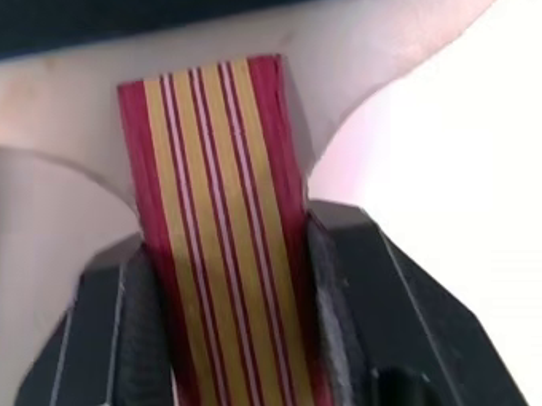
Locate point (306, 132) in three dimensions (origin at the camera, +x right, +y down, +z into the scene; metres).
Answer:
(0.005, -0.011, 0.101)

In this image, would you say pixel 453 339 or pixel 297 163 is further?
pixel 297 163

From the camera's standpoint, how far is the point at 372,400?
65 millimetres

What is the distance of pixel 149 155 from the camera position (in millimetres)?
92

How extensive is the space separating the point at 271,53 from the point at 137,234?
3.5cm

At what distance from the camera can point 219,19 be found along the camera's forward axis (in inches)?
3.88

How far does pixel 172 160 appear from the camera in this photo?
92 mm

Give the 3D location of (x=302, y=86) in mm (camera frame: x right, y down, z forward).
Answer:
(5, -18, 101)

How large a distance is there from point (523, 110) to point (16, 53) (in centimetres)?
18.0

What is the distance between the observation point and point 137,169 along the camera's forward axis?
0.305 feet

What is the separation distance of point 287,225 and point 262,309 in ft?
0.041

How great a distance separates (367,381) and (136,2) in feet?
0.214

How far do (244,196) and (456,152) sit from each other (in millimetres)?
142

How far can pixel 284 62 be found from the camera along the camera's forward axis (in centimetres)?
10.0

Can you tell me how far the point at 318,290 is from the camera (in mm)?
88

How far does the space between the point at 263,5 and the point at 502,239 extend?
143mm

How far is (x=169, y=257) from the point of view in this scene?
90 millimetres

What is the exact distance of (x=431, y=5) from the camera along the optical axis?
104 mm

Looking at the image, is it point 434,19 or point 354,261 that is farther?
point 434,19

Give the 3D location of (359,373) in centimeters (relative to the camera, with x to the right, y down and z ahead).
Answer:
(0.9, 1.8, 6.7)

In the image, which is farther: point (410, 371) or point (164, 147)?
point (164, 147)
